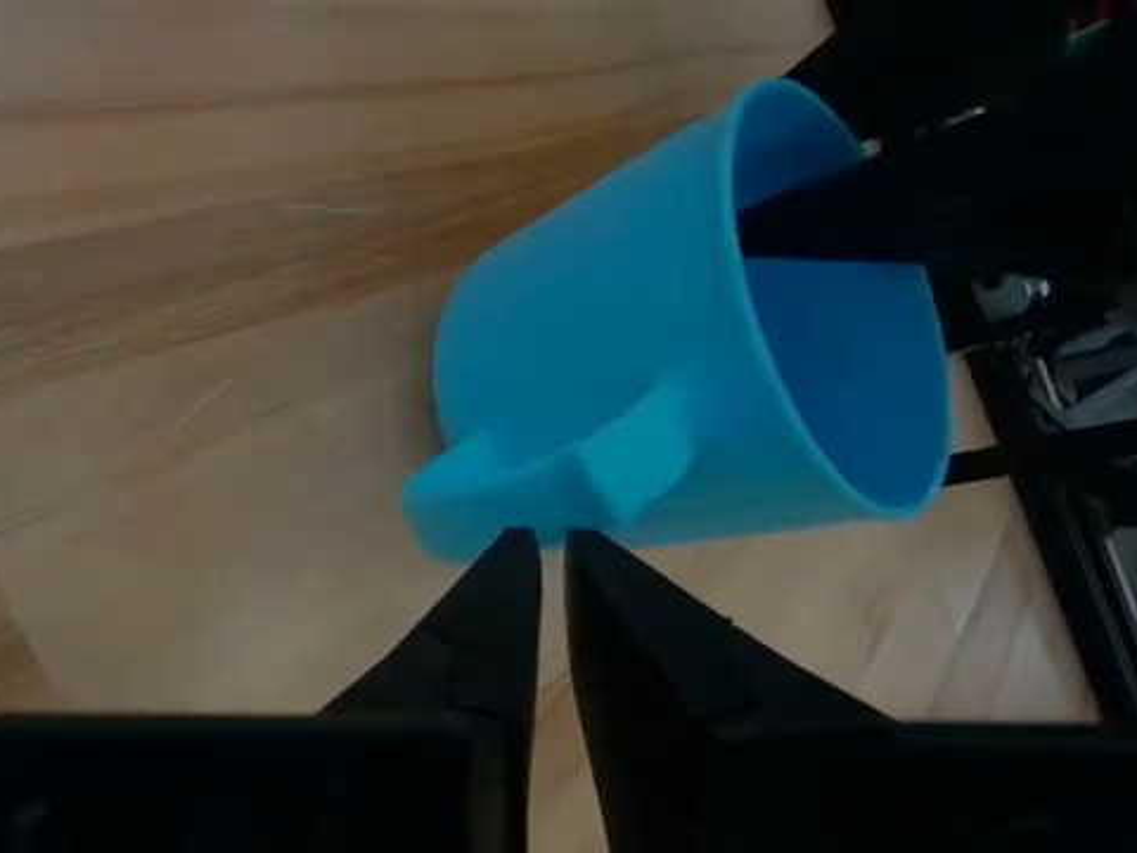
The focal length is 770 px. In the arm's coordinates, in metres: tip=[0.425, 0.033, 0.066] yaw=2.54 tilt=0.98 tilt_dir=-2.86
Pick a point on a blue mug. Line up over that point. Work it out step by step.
Blue mug: pixel (692, 389)
Going straight down, the gripper lands at: (292, 614)
Offset right in the picture ≈ 0.024 m
Offset up in the picture ≈ 0.031 m
Picture right, in the arm's axes = (cos(yaw), sin(yaw)) = (cos(2.54), sin(2.54)) = (-0.824, 0.566)
Picture up, in the arm's axes = (-sin(yaw), cos(yaw)) = (-0.566, -0.824)
Move = offset right × picture right + offset up × picture up = 0.024 × (-0.824, 0.566) + 0.031 × (-0.566, -0.824) = (-0.037, -0.012) m
New position = tip + move = (0.425, 0.033) + (-0.037, -0.012) = (0.388, 0.021) m
Length of the move = √((-0.037)² + (-0.012)²) = 0.039 m
Lined up already (within 0.02 m)? 0.039 ≥ 0.02, so no
